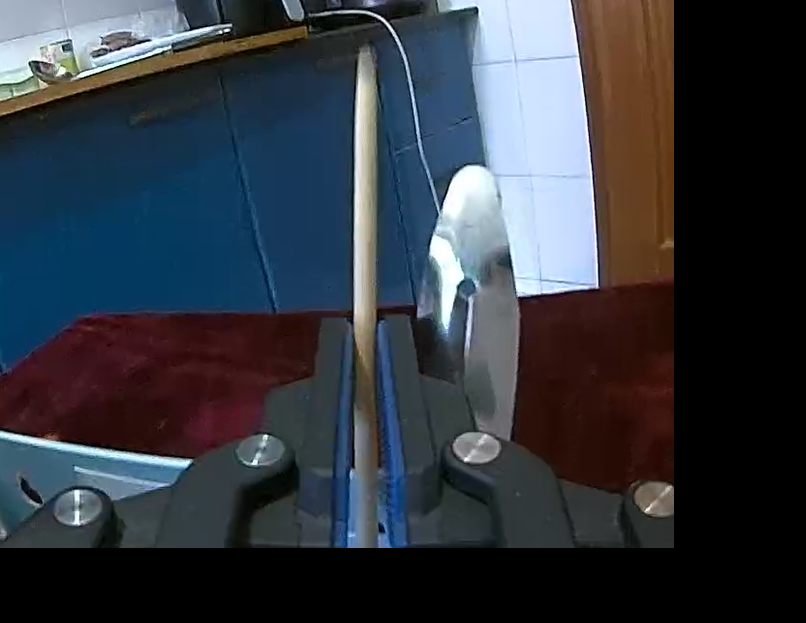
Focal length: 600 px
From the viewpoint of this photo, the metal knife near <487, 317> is 12 centimetres away.
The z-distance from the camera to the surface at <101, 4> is 116 centimetres.
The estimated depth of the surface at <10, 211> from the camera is 65 centimetres.
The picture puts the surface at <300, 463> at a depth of 9 centimetres.
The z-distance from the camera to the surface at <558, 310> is 37 centimetres.
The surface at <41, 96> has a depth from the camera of 62 centimetres.
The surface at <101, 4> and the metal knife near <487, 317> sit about 132 centimetres from each other.
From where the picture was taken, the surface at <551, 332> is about 35 centimetres away.
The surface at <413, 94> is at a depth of 121 centimetres.
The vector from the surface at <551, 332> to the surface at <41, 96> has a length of 60 centimetres.
